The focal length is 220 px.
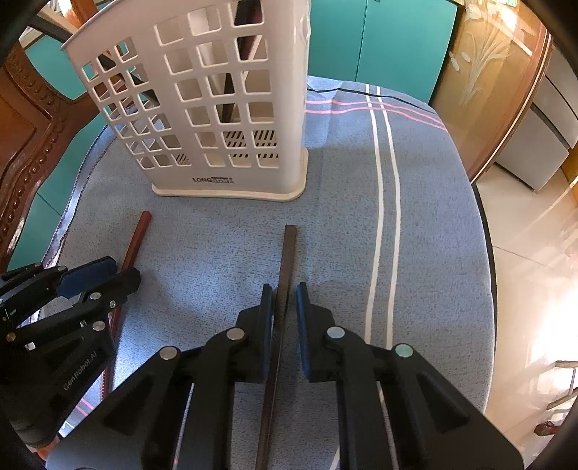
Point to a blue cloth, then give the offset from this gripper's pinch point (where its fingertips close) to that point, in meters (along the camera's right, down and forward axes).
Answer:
(361, 253), offset (0.046, -0.025, 0.003)

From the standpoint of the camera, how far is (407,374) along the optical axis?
53 millimetres

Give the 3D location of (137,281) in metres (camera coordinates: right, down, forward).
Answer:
(-0.103, 0.032, 0.126)

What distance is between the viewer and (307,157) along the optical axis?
0.170m

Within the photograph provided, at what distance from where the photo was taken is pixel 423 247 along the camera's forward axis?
12.8 centimetres

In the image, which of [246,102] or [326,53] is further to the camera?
[326,53]

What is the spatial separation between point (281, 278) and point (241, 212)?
56 millimetres

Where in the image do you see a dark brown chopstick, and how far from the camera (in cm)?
(285, 275), 12.9 cm

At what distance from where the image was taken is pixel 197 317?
120 mm

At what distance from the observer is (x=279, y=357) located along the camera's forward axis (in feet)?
0.353

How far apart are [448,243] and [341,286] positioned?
0.280 feet

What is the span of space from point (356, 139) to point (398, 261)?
0.363 feet

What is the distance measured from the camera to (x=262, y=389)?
10.0 centimetres

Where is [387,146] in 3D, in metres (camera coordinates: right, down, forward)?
(0.086, -0.075, 0.165)

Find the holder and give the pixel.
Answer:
(224,109)

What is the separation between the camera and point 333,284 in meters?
0.126

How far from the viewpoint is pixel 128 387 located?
0.043 metres

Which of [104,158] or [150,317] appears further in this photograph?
[104,158]

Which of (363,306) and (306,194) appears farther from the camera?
(306,194)

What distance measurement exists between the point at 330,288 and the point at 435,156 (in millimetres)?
153
